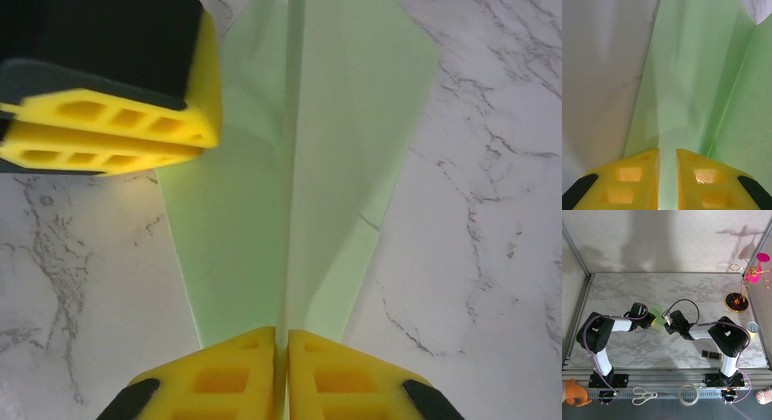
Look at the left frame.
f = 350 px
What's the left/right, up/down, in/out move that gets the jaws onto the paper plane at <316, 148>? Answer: 1.3 cm to the right / 3.7 cm up / 6.8 cm forward.
